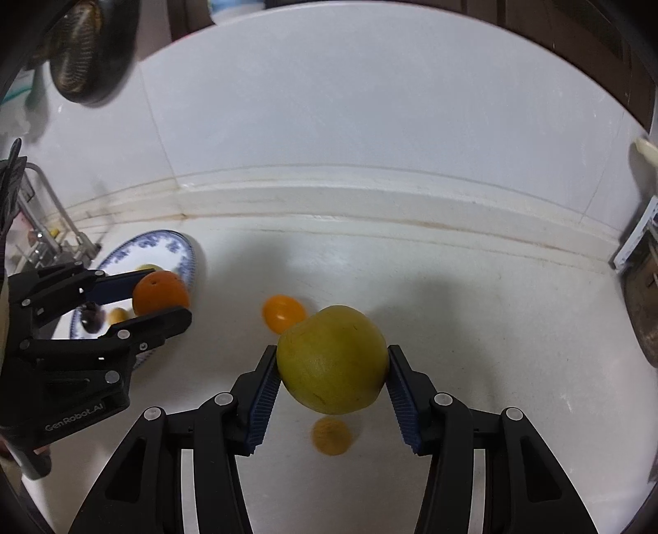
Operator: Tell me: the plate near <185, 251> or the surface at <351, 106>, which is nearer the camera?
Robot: the surface at <351, 106>
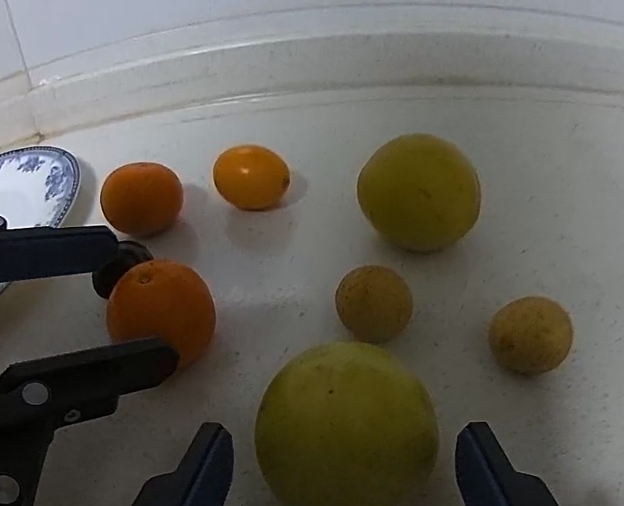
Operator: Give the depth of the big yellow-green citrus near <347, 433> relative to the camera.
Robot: 97mm
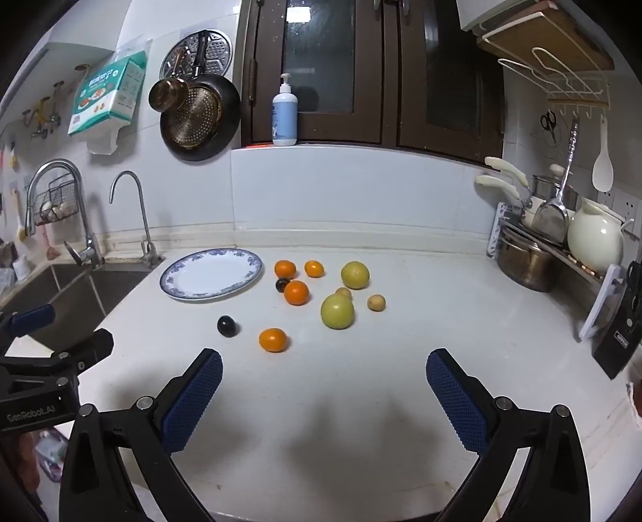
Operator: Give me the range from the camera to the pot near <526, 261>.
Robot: 432mm
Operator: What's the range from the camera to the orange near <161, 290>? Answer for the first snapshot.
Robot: 125mm
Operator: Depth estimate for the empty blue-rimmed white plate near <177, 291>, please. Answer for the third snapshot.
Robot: 384mm
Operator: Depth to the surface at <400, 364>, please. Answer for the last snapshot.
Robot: 276mm
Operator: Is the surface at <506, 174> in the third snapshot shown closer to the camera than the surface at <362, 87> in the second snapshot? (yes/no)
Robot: no
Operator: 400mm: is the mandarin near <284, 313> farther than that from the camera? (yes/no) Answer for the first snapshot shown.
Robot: no
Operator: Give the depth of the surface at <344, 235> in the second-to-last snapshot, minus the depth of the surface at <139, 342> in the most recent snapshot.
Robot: -66mm
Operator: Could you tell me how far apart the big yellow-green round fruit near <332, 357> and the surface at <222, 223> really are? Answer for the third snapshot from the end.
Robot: 271mm
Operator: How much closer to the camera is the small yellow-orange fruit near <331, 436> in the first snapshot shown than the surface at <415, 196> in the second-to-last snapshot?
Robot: 39mm
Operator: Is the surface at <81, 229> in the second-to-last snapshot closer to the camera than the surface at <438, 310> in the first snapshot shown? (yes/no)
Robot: yes
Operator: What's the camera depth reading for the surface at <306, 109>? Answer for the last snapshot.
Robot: 513mm
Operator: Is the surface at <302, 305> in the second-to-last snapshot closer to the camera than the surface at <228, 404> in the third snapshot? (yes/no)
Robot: yes
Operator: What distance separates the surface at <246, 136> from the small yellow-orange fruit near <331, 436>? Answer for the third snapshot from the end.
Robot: 283mm
